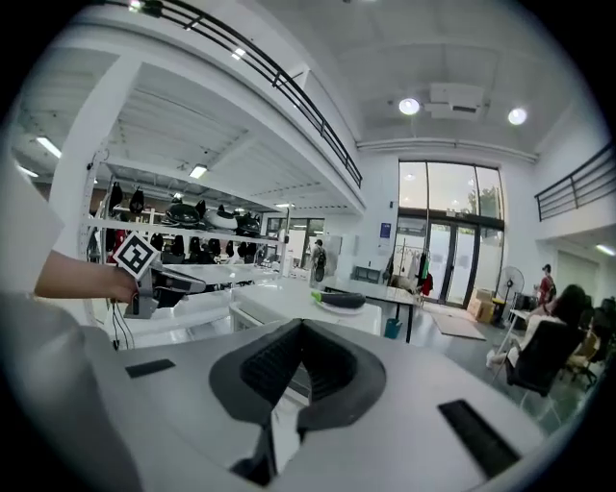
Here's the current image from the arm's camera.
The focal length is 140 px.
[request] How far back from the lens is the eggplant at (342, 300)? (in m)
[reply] Around 0.380 meters
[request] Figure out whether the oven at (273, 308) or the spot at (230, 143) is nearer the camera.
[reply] The oven at (273, 308)
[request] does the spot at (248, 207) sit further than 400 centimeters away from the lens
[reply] No
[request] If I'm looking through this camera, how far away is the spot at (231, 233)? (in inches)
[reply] Around 51.9 inches
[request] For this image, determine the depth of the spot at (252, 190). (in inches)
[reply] Around 156.3 inches
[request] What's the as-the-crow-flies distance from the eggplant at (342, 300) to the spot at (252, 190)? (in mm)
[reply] Around 4371 millimeters
